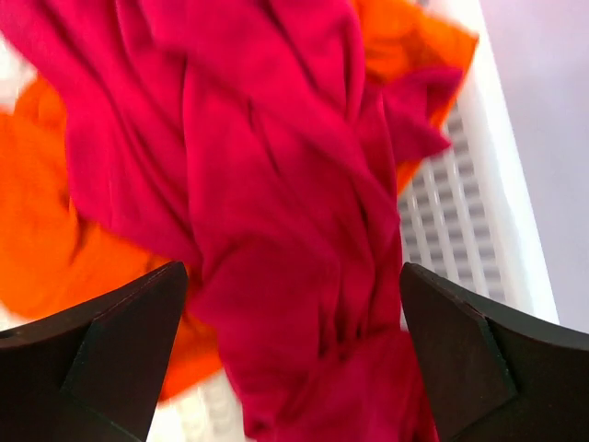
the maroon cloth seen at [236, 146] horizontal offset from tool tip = Left by 2.5cm
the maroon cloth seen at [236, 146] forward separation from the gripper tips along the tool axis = 5.1cm
